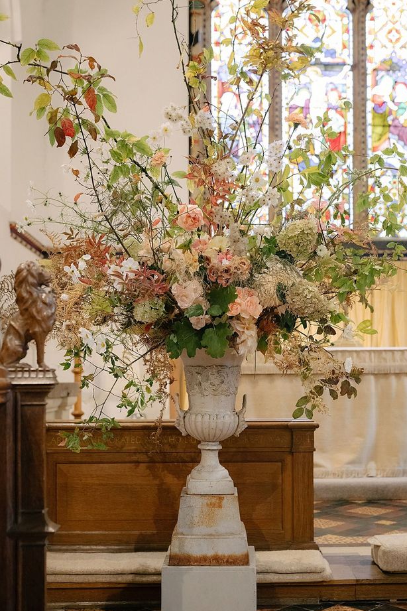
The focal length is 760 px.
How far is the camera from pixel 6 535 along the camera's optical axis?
150 centimetres

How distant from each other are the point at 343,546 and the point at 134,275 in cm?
206

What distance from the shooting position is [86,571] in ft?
9.45

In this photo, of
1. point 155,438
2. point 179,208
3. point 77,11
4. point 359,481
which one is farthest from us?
point 77,11

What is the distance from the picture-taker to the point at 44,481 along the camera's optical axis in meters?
1.56

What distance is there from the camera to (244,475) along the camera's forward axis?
3.12 meters

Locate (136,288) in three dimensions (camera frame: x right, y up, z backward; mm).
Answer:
(-198, 49, -2237)

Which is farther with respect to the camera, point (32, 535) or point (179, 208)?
point (179, 208)

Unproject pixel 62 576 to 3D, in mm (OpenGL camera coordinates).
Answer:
(-530, -1019, -2881)

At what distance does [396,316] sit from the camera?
27.6ft

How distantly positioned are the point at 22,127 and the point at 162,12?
7.51 feet

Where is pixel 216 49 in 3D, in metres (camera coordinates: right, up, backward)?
(0.15, 2.96, -8.74)

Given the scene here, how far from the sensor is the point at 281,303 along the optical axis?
88.8 inches

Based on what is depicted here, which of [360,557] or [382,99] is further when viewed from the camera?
[382,99]

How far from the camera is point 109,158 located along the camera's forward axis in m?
2.39

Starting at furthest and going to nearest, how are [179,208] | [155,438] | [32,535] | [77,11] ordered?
[77,11], [155,438], [179,208], [32,535]

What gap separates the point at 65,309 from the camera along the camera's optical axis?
2364 millimetres

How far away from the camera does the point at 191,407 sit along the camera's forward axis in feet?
8.10

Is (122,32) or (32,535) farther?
(122,32)

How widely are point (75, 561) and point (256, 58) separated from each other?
1973 millimetres

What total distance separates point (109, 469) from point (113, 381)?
4.03 metres

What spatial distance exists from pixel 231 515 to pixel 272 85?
23.0 feet

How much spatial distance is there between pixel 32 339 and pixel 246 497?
175cm
